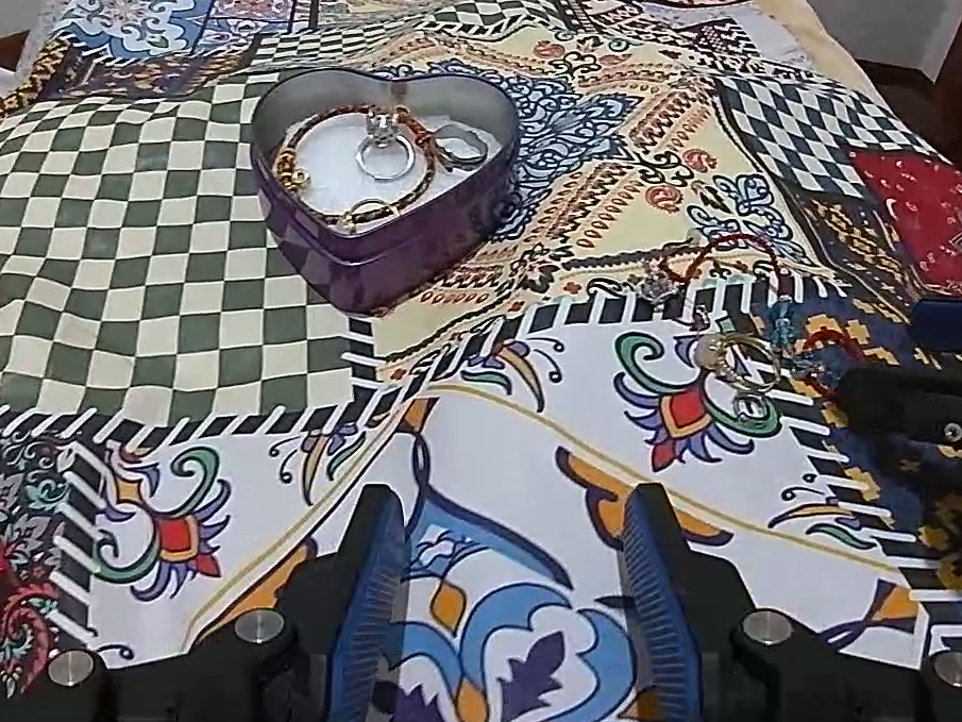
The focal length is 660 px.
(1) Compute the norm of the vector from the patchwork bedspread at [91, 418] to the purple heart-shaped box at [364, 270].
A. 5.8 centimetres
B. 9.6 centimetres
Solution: B
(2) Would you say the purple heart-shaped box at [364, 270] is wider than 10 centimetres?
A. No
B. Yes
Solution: A
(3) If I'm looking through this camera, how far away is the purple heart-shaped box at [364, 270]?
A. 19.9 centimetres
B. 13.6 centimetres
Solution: A
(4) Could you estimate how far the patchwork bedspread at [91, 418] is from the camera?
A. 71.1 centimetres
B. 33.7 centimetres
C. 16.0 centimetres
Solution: C
